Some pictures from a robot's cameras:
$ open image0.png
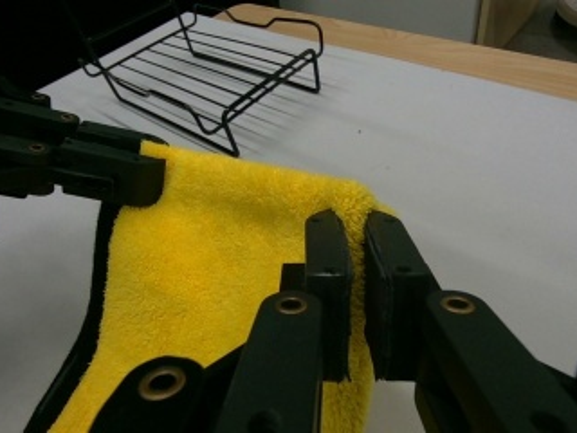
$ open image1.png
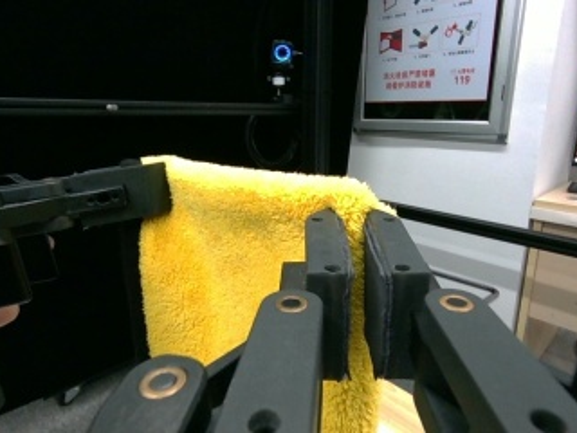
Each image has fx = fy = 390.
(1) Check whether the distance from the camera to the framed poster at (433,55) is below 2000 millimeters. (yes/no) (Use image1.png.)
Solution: Yes
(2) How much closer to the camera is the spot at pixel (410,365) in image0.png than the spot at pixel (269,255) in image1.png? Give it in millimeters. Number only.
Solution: 69
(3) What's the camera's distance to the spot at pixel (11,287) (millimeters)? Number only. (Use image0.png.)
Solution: 277
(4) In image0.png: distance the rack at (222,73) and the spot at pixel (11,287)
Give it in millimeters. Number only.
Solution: 281
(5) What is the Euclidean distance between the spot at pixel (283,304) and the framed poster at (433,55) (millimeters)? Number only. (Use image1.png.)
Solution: 1504
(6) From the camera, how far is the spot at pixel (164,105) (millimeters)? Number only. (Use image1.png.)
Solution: 1147
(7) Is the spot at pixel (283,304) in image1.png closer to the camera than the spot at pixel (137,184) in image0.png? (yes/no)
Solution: Yes
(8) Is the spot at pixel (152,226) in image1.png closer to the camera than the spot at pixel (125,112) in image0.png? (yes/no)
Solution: Yes
